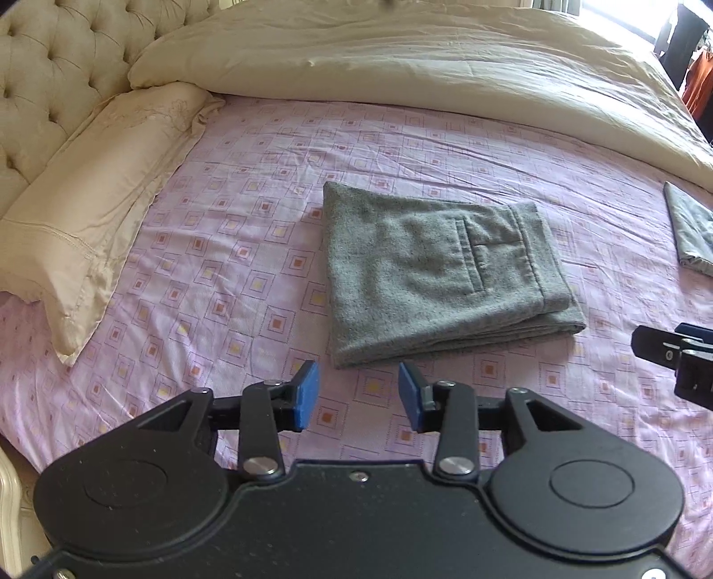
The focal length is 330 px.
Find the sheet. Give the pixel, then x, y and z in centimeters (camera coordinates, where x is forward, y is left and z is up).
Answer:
(249, 249), at (43.8, 15.1, 6.1)

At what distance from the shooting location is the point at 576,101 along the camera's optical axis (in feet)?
1.769

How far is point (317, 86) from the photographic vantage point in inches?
23.94

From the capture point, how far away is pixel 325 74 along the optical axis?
59.1 centimetres

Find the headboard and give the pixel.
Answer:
(57, 75)

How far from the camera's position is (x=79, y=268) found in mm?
389

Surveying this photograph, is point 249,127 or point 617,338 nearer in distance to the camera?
point 617,338

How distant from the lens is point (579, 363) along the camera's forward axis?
33.6 centimetres

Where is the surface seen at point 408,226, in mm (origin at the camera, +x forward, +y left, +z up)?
(400, -60, 83)

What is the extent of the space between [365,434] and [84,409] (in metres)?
0.391

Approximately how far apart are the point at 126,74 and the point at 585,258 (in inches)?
46.43

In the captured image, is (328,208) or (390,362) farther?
(328,208)

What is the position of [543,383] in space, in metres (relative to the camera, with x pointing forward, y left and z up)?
(0.328, -0.207, -0.101)

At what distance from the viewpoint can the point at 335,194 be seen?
1.418 ft

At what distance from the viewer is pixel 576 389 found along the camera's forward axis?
321 millimetres

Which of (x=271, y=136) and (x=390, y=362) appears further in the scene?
(x=271, y=136)

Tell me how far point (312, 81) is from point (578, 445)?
0.745m

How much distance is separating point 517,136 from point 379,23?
0.597 m

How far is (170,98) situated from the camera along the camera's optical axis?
1.848 feet
